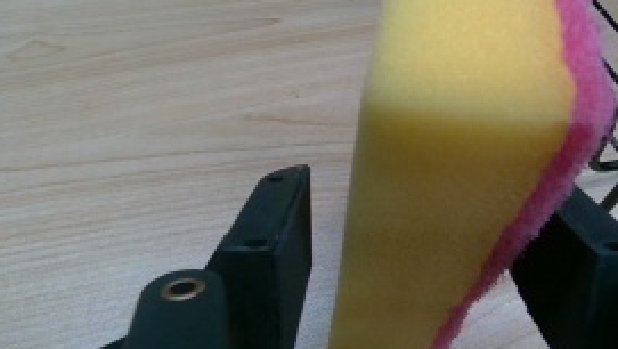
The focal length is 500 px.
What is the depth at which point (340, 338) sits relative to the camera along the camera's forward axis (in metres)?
0.128

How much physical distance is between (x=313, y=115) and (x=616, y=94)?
139 mm

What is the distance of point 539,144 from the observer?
0.059m

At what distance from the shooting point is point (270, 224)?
8.3 centimetres

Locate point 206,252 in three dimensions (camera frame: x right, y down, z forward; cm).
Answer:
(-3.3, 2.5, 16.5)

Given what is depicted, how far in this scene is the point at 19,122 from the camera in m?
0.196

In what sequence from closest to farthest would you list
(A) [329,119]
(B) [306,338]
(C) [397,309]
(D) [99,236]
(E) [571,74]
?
(E) [571,74] → (C) [397,309] → (B) [306,338] → (D) [99,236] → (A) [329,119]

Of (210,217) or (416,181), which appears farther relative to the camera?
(210,217)

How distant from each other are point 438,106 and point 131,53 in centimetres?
18.7

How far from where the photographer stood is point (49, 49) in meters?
0.220

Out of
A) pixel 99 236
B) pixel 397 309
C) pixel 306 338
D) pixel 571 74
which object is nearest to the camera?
pixel 571 74

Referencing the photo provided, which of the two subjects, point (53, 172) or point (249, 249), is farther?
point (53, 172)

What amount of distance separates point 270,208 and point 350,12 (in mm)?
175

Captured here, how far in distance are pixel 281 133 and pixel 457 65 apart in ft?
0.443

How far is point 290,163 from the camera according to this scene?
7.32 inches

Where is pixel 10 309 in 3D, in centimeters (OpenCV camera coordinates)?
(-8.7, 4.0, 15.5)

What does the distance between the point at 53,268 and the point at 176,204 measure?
0.041 metres

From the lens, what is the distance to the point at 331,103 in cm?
20.4

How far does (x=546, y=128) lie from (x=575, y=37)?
0.015 meters

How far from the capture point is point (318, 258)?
0.536 ft

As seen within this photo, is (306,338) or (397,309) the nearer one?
(397,309)

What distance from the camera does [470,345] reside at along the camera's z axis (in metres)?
0.146

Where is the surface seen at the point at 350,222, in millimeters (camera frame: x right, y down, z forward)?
(7, 8, 86)
